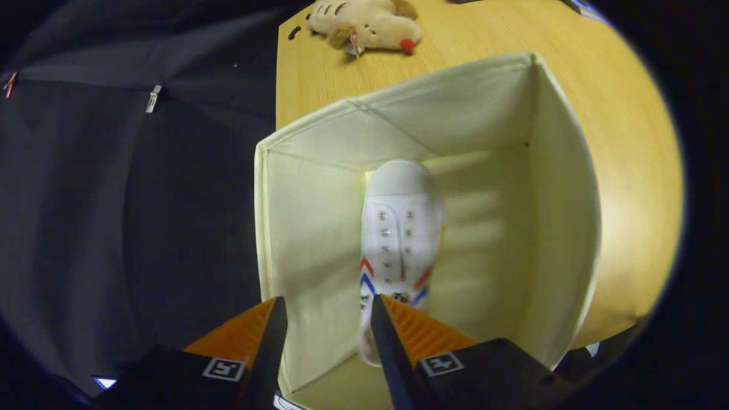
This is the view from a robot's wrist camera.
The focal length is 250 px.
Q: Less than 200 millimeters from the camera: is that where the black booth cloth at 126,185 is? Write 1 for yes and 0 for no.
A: 0
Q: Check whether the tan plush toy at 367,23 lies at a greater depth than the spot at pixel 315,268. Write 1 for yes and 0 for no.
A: 1
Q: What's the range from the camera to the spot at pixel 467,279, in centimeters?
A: 24.0 centimeters
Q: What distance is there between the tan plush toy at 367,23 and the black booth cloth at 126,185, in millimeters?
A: 715 millimeters
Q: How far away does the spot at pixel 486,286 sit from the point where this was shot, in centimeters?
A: 22.8 centimeters
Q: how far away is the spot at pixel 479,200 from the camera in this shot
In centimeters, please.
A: 23.4 centimeters
